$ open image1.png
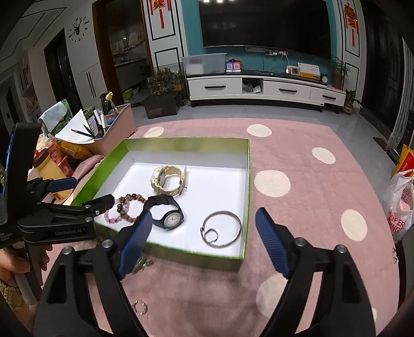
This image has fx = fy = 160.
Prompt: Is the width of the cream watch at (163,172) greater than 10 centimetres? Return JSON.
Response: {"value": false}

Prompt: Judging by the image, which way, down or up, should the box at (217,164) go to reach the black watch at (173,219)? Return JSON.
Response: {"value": "down"}

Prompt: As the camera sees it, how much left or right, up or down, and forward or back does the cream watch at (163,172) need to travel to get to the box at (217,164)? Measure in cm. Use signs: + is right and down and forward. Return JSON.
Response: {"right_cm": 10.5, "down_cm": -1.6, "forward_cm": 3.0}

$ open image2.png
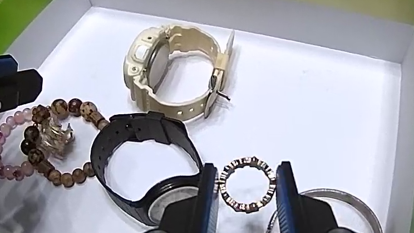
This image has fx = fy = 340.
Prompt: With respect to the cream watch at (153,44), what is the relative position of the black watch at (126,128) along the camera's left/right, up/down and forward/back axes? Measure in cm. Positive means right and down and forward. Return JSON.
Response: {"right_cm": -1.6, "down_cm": 4.9, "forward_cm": -0.4}

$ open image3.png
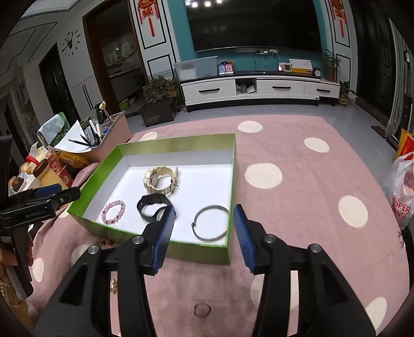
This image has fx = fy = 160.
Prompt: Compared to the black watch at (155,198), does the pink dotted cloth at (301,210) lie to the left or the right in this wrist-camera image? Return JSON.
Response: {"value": "right"}

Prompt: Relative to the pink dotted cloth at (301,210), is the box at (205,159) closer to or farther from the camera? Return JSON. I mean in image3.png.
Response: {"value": "farther"}

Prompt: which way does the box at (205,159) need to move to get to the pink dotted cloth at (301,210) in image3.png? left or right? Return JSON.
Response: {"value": "right"}

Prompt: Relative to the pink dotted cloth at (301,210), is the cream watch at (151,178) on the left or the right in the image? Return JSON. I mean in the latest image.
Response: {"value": "left"}

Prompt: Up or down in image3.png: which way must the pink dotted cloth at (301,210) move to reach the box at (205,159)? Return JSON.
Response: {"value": "up"}

